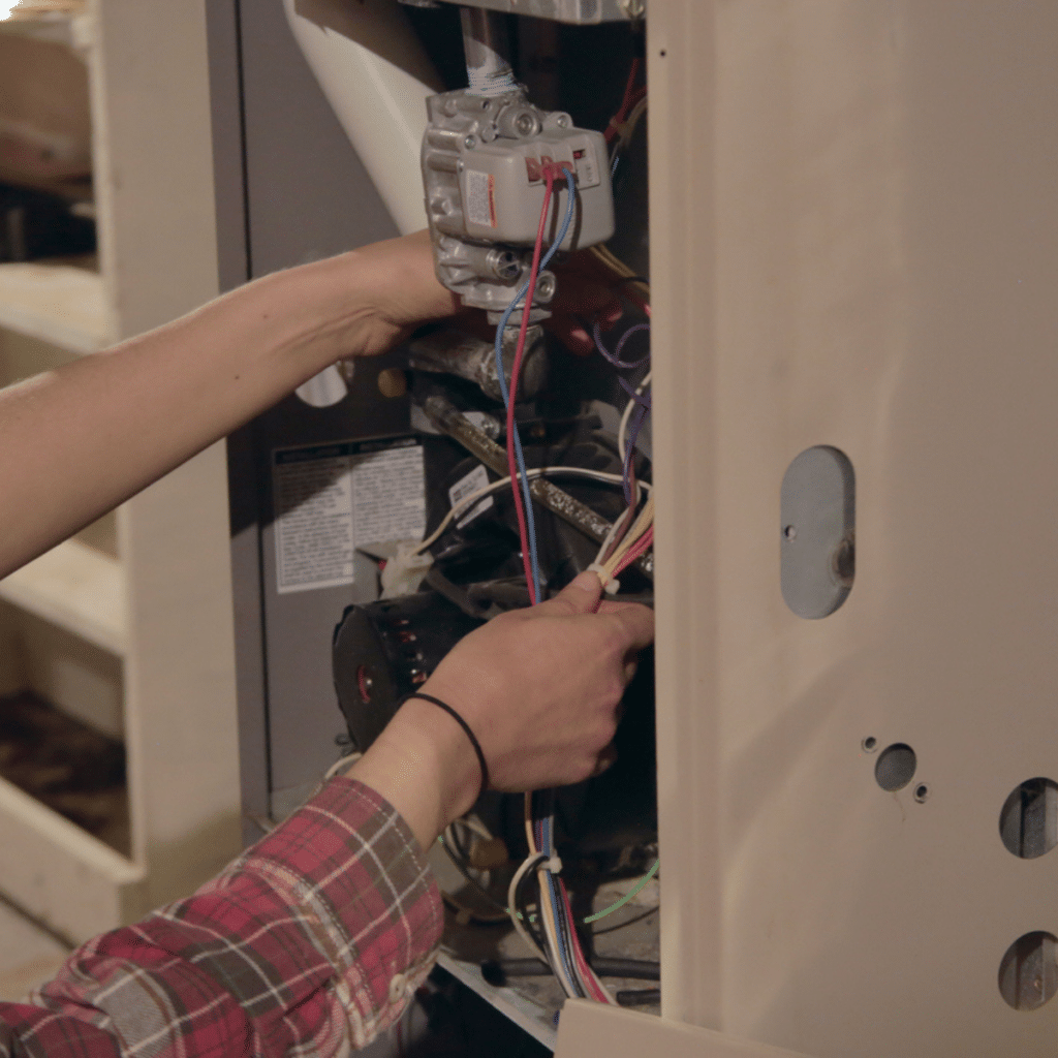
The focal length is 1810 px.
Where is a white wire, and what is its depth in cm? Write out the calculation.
Position in the image: (507, 484)
Edge pixels: (413, 552), (645, 481)
Span in the image = sqrt((645 - 413)**2 + (552 - 481)**2) = 243 px
Actual span ~ 15.7 cm
Distance from the camera = focal length * actual span / span in the image = 1810 * 15.7 / 243 = 116.9 cm
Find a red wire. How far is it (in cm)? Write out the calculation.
Position in the image: (514, 381)
Edge pixels: (529, 600), (545, 168)
Span in the image = sqrt((545 - 529)**2 + (600 - 168)**2) = 432 px
Actual span ~ 23.6 cm
Distance from the camera = focal length * actual span / span in the image = 1810 * 23.6 / 432 = 98.9 cm
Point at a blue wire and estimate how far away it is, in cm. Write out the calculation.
Position in the image: (504, 389)
Edge pixels: (536, 598), (568, 173)
Span in the image = sqrt((568 - 536)**2 + (598 - 173)**2) = 426 px
Actual span ~ 23.1 cm
Distance from the camera = focal length * actual span / span in the image = 1810 * 23.1 / 426 = 98.1 cm
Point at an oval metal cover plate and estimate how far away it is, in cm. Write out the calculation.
Position in the image: (818, 531)
Edge pixels: (813, 618), (822, 444)
Span in the image = sqrt((822 - 813)**2 + (618 - 444)**2) = 174 px
Actual span ~ 8.2 cm
Distance from the camera = focal length * actual span / span in the image = 1810 * 8.2 / 174 = 85.3 cm
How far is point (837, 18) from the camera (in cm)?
80.2
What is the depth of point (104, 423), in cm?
103.5
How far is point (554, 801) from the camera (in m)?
1.08
